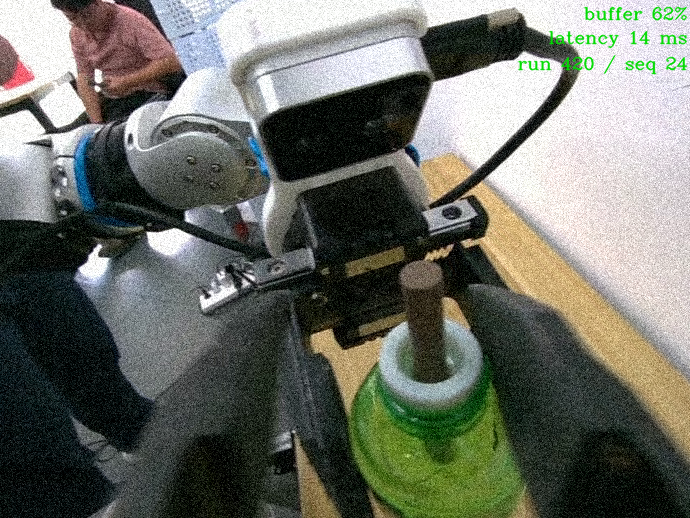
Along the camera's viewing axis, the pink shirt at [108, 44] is 1533 mm out.
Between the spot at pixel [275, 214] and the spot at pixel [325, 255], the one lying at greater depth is the spot at pixel [275, 214].
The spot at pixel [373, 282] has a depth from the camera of 135 mm.
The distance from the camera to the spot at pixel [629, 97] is 313 mm.
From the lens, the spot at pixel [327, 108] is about 99 mm away.
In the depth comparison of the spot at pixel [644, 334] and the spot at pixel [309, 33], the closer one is the spot at pixel [309, 33].
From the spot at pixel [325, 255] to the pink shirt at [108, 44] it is 1837 mm.
